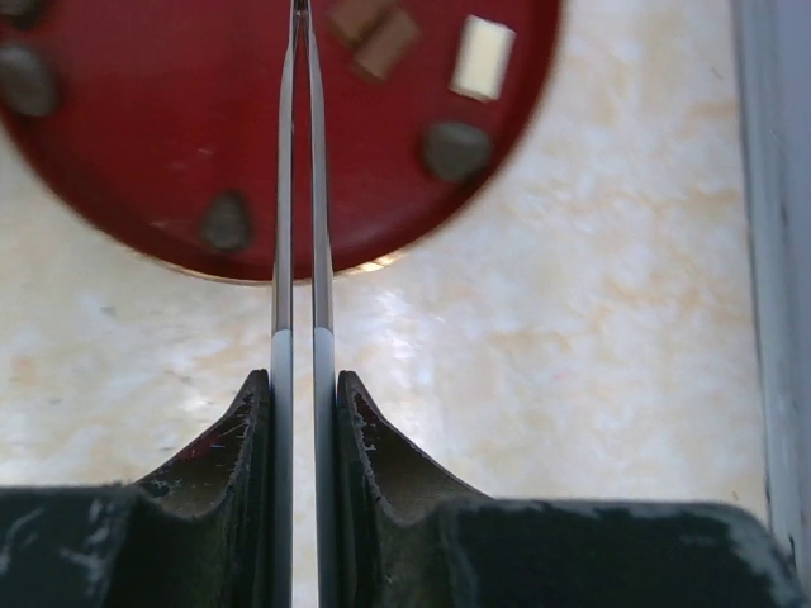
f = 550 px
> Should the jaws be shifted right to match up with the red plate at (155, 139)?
nope
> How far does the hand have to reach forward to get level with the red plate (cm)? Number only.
17
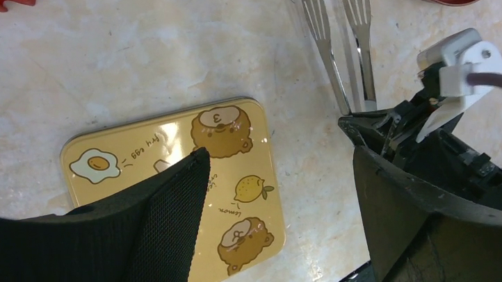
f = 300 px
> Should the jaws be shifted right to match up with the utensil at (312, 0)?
yep
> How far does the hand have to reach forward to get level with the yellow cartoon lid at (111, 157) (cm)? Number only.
5
